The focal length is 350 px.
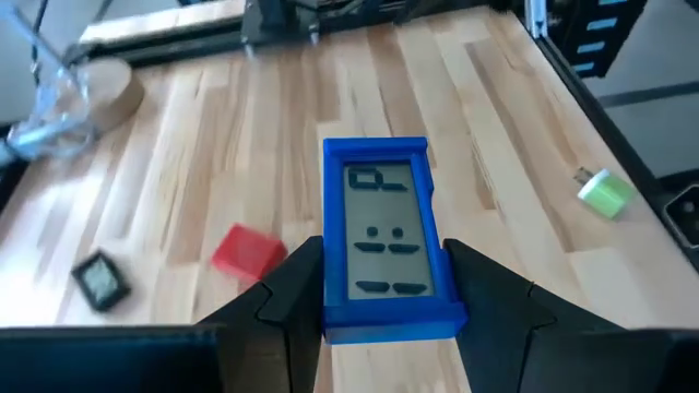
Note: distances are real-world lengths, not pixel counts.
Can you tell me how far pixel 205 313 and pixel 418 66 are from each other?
1.362 feet

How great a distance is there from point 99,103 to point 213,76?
160mm

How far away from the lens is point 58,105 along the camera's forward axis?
1.598ft

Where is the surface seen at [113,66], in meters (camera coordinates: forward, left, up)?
(0.537, 0.366, 0.204)

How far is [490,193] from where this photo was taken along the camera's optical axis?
1.202 ft

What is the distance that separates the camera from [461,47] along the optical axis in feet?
1.690

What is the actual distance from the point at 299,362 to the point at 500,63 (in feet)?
1.677

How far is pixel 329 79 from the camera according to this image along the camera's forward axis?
511 mm

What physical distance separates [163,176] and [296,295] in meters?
0.441

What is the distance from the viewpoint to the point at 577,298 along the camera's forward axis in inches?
11.63

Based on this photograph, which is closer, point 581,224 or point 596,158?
point 581,224

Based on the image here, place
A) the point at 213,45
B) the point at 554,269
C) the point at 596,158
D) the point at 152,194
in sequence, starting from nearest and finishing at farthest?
1. the point at 554,269
2. the point at 596,158
3. the point at 152,194
4. the point at 213,45

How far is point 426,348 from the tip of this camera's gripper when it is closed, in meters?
0.215

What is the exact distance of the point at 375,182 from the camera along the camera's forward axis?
11.0 centimetres

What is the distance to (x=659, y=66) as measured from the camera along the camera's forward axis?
1.783 meters

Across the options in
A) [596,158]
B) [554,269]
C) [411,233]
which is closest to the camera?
[411,233]

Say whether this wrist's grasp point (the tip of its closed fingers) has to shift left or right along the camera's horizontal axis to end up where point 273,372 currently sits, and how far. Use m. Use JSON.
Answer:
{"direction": "left", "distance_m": 0.023}

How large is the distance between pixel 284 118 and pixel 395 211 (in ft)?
1.319

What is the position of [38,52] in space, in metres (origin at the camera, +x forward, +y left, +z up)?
(0.496, 0.443, 0.207)

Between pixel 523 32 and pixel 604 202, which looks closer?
pixel 604 202

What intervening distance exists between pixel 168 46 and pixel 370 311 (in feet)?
2.174

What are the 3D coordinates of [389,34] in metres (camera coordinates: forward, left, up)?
(0.558, -0.060, 0.261)

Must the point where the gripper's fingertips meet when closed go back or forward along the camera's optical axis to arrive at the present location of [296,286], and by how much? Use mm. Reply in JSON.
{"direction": "back", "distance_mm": 35}

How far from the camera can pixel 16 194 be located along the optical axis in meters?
0.461

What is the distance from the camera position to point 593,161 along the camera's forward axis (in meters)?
0.372

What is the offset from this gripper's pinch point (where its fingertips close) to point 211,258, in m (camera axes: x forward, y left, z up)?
(0.229, 0.145, -0.038)

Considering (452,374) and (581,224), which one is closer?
(452,374)
